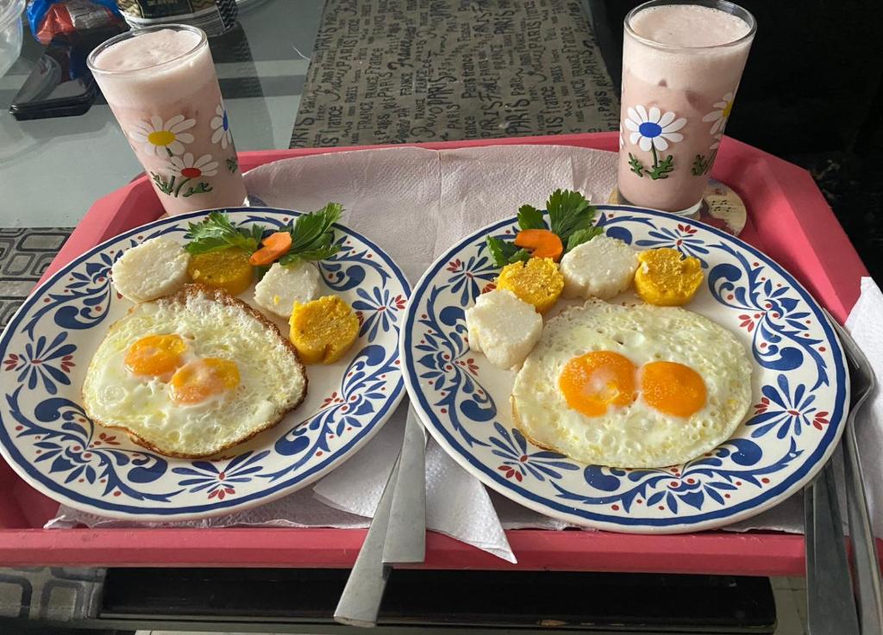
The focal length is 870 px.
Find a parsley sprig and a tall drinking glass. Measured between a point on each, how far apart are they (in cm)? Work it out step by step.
Parsley sprig: pixel (252, 236), depth ≈ 59.8 cm
Tall drinking glass: pixel (172, 115), depth ≈ 59.2 cm
Offset in the image plane ≈ 9.7 cm
Depth offset = 59.8 − 59.2 = 0.6 cm
Distance = √(offset in the image plane² + depth offset²) = √(9.7² + 0.6²) = 9.7 cm
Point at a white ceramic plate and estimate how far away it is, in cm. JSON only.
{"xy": [637, 494], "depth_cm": 45.1}
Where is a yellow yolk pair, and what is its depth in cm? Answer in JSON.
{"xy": [623, 382], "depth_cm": 49.6}
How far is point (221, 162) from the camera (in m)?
0.633
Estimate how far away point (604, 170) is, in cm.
68.7
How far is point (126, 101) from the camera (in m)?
0.584
